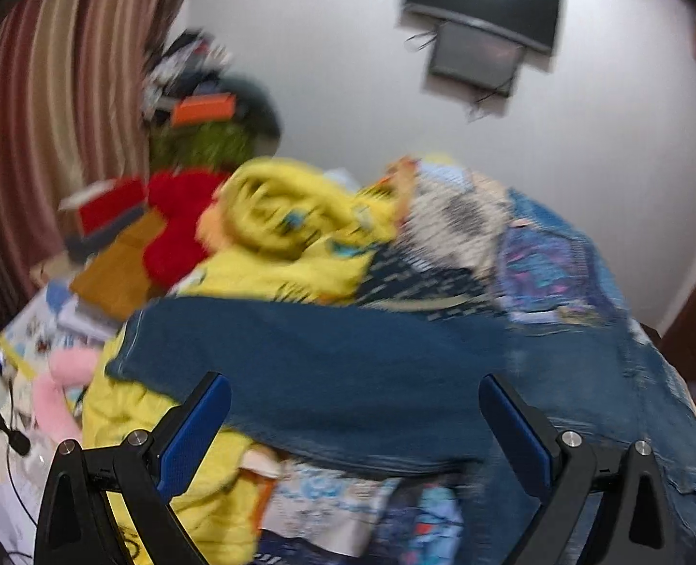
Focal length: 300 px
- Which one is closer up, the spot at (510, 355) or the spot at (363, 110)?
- The spot at (510, 355)
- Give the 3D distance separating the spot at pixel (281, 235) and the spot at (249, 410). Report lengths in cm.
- 23.7cm
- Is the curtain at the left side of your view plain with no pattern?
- No, the curtain at the left has vertical stripes.
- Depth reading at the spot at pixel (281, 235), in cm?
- 38.5cm
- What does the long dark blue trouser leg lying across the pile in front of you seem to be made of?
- Denim
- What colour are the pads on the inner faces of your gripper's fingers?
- The pads on the gripper's fingers are blue.
